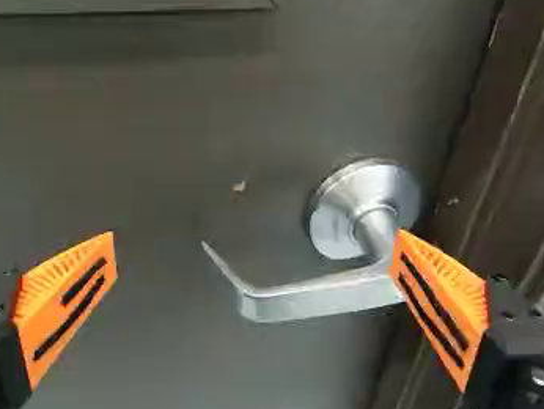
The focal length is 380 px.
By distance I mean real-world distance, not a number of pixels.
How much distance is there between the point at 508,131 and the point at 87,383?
14.42 inches

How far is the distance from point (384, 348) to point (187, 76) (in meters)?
0.340

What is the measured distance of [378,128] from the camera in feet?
0.816

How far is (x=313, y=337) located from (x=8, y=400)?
0.284 m

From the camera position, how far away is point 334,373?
412 millimetres

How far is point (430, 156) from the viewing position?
27.3 centimetres

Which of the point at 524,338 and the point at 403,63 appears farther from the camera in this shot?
the point at 403,63

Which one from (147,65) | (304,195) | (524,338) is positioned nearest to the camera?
(524,338)

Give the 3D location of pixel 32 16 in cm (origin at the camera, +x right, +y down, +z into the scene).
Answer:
(-11.3, -8.9, 15.8)

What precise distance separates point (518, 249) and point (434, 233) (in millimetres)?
63

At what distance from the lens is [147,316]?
0.968 ft

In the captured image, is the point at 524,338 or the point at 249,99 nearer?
the point at 524,338

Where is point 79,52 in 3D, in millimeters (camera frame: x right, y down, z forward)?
(-97, -76, 173)

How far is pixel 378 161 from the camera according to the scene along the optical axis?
0.263 m

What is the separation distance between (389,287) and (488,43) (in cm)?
16.2

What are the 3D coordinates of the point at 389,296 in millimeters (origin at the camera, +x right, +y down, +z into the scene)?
(68, 52, 234)

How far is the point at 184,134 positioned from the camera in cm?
21.5

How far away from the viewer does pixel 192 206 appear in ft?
0.811

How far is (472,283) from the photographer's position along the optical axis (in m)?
0.146

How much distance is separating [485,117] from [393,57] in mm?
74

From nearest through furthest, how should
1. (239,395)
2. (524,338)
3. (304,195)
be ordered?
(524,338) → (304,195) → (239,395)

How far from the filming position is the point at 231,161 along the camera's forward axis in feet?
0.770

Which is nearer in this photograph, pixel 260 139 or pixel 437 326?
pixel 437 326
